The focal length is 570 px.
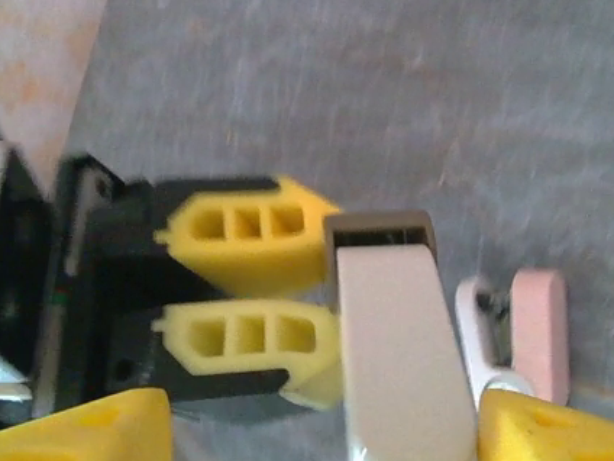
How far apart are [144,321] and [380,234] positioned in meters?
0.068

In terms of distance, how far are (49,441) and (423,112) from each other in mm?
260

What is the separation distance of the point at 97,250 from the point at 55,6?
55.4 cm

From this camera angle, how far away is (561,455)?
0.225 feet

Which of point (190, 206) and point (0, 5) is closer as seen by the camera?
point (190, 206)

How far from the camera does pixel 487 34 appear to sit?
10.85 inches

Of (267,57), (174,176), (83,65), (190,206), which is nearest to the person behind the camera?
(190,206)

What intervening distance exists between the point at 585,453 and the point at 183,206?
0.129 m

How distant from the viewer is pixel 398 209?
30.5 centimetres

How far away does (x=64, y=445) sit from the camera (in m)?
0.073

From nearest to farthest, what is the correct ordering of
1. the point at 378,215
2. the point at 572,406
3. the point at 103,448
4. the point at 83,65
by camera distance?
the point at 103,448, the point at 378,215, the point at 572,406, the point at 83,65

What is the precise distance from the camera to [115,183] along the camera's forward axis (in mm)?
194

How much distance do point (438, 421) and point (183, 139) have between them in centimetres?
39.0

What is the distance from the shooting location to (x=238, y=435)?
14.97 inches

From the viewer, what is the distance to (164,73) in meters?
0.480

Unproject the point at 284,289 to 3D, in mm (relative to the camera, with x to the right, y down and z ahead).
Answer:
(-7, 19, 187)

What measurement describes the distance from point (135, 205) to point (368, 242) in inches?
2.90

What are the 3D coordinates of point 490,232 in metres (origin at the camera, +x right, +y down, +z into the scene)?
(0.088, 0.001, 0.269)

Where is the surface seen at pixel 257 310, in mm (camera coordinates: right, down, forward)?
(-14, 22, 156)

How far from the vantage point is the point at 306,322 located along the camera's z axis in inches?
6.16

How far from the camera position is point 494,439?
0.085m

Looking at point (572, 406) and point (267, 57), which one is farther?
point (267, 57)

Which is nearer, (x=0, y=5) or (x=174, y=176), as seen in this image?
(x=174, y=176)
